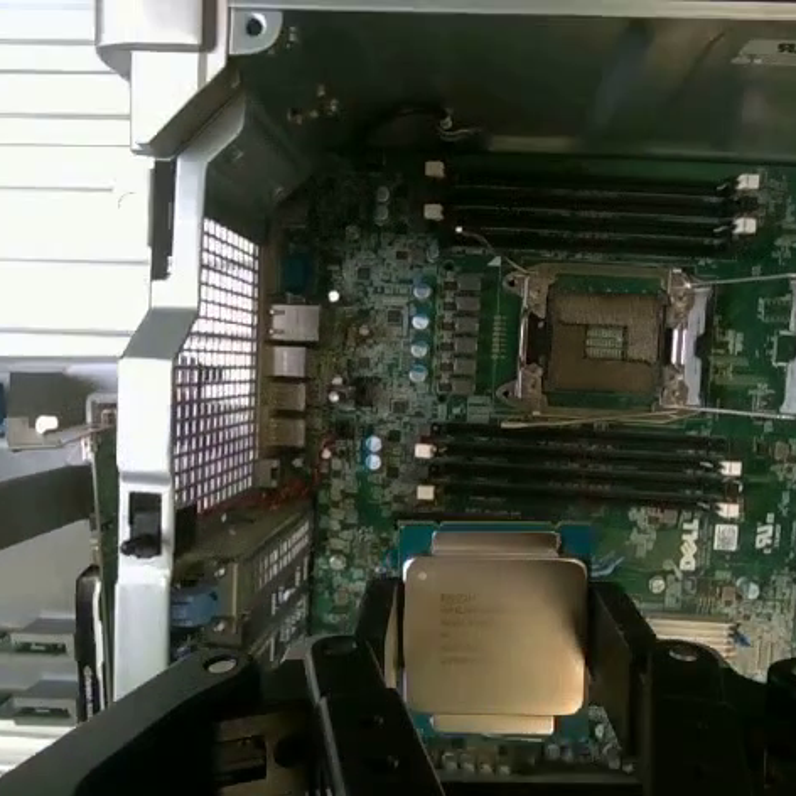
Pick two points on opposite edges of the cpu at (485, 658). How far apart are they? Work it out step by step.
Actual span ≈ 4.2 cm
Edge pixels: (485, 525), (485, 734)
Span in pixels = 734 − 525 = 209 px
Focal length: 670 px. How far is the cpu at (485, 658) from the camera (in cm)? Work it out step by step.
Distance from the camera = focal length × actual span ÷ span in pixels = 670 × 4.2 ÷ 209 = 13.5 cm
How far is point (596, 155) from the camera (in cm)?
32.8
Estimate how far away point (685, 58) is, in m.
0.211
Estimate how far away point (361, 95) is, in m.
0.269
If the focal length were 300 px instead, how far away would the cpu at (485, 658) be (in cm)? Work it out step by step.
Distance from the camera = focal length × actual span ÷ span in pixels = 300 × 4.2 ÷ 209 = 6.0 cm
